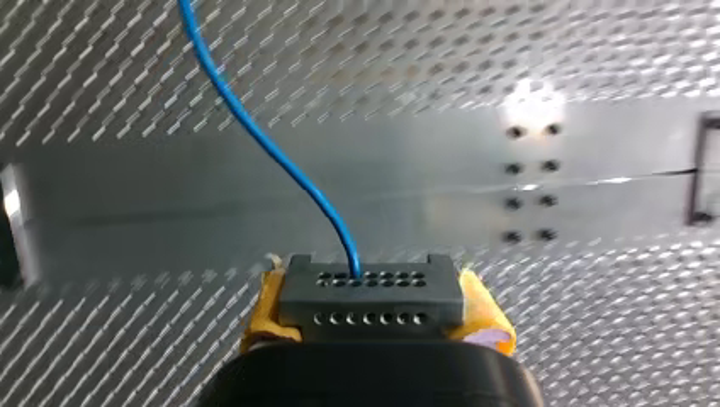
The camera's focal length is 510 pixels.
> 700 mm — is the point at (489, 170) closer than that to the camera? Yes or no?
Yes
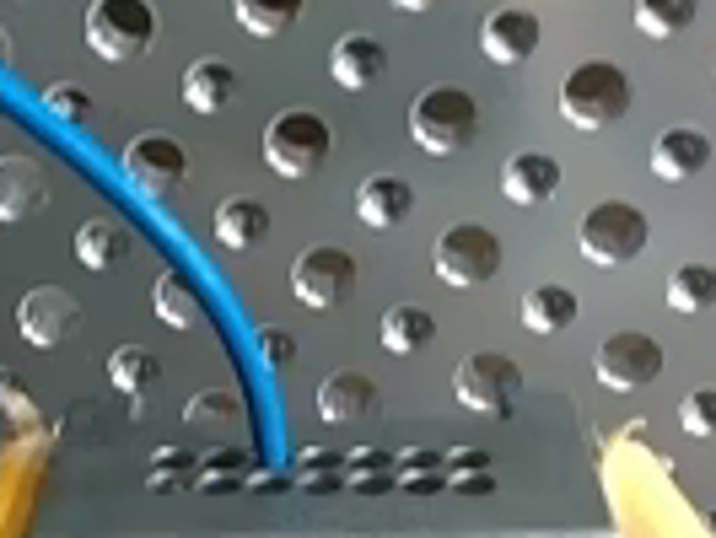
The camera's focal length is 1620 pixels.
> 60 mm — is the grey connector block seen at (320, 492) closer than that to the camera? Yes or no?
No
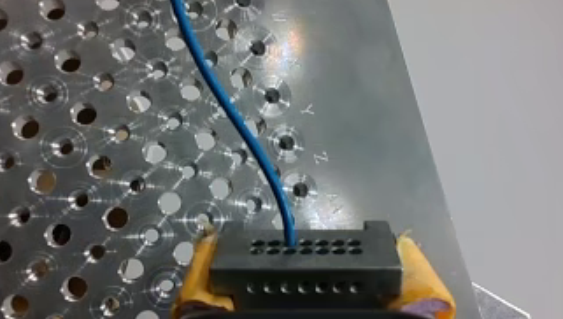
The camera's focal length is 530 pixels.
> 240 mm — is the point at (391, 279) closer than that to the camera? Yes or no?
Yes
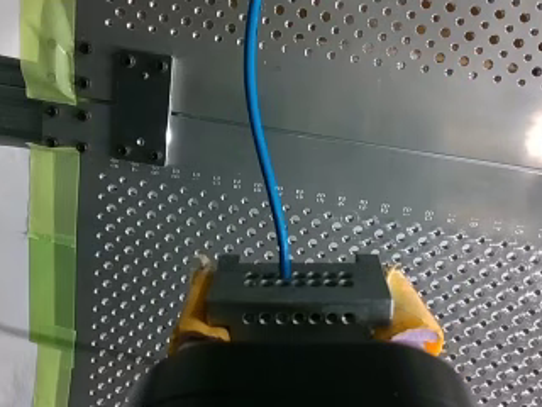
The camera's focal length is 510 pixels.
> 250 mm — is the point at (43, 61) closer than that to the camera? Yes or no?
No
